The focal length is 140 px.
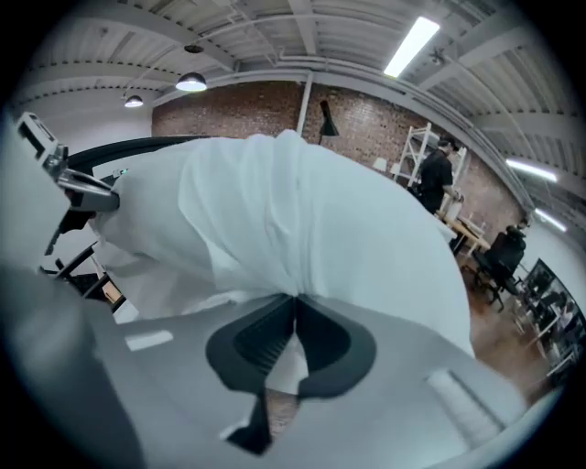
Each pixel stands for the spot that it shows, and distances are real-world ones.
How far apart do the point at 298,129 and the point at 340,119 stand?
0.84 meters

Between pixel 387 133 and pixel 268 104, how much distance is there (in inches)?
97.50

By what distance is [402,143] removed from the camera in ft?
6.74

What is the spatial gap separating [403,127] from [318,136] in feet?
5.69

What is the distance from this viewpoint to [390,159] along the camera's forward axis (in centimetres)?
227.1

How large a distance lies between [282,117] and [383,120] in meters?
2.00

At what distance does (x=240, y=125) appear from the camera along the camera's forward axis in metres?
2.62

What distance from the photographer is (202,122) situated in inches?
105.80

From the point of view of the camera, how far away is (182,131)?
2892 mm

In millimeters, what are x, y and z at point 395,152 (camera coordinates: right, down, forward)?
(1998, -1502, 2180)

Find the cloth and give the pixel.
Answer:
[302,210]

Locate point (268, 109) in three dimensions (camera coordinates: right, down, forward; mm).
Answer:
(-544, -2501, 2353)

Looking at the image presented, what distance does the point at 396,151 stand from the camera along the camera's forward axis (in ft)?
7.11

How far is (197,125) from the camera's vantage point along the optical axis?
276.0 centimetres

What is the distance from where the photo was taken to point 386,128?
6.618ft
